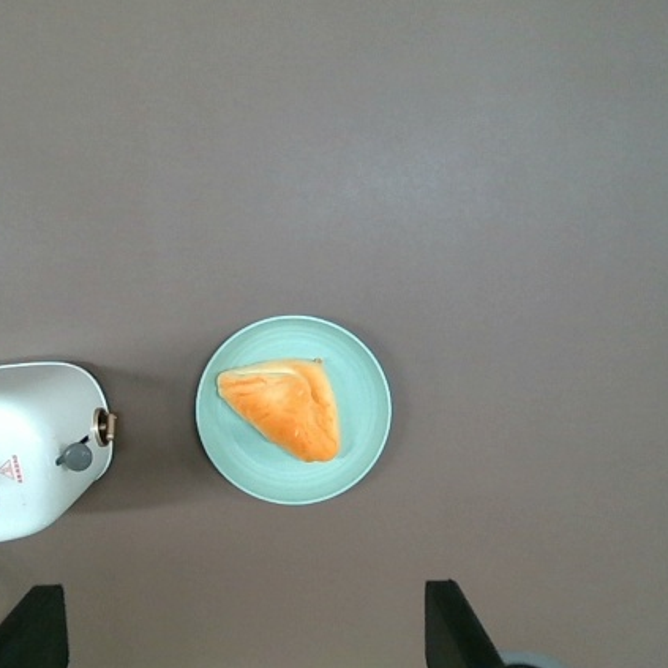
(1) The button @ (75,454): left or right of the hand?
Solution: left
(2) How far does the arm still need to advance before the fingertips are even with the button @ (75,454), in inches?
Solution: 13.7
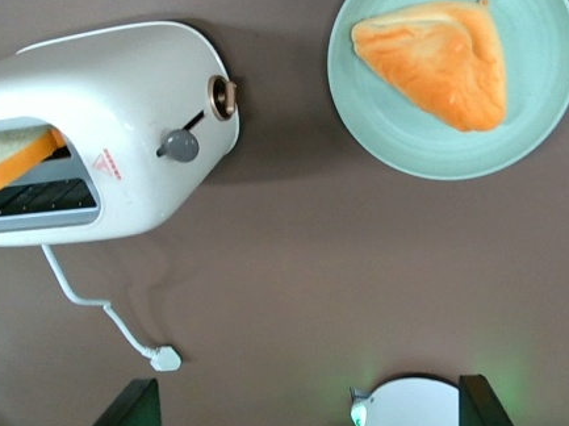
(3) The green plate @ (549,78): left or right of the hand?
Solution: right
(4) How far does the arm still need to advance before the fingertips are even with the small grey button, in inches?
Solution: 7.9
